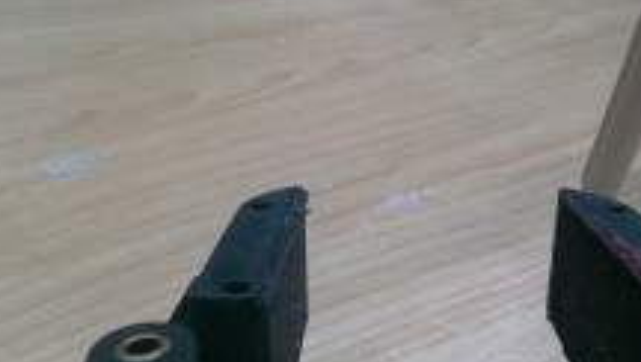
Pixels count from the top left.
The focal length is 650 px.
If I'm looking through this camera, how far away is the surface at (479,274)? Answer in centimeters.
19.7 centimeters

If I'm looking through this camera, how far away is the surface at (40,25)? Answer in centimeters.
35.9 centimeters

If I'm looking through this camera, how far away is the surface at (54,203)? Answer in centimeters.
22.6 centimeters

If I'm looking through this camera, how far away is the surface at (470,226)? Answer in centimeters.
21.7 centimeters

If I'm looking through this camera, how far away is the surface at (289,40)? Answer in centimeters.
35.2 centimeters

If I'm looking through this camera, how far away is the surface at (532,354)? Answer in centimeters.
17.0 centimeters

